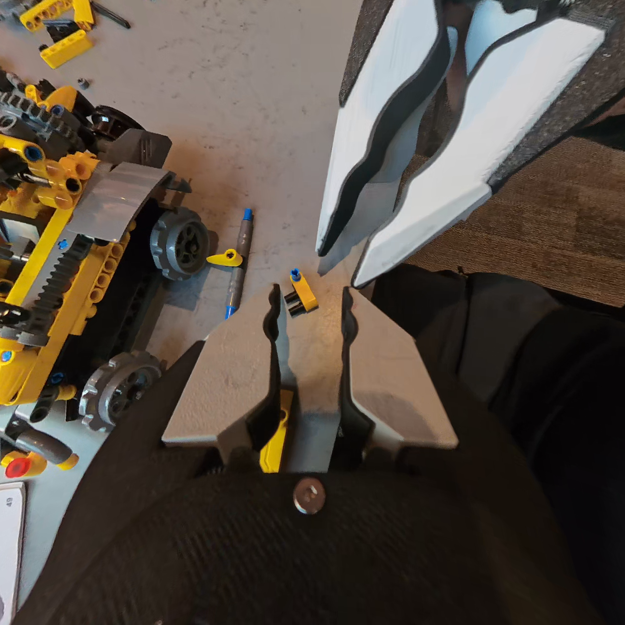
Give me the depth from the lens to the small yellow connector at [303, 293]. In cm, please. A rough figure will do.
The range from the camera to the small yellow connector at [303, 293] is 15 centimeters.
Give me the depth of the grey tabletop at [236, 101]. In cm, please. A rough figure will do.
The range from the camera to the grey tabletop at [236, 101] is 19 centimeters.
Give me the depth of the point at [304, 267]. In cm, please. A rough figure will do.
The range from the camera to the point at [304, 267] is 16 centimeters.
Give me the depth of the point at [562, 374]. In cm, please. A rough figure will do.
The range from the camera to the point at [562, 374] is 20 centimeters.
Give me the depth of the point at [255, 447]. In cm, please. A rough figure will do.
The range from the camera to the point at [255, 447] is 7 centimeters.
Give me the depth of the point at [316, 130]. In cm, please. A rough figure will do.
The range from the camera to the point at [316, 130] is 18 centimeters.
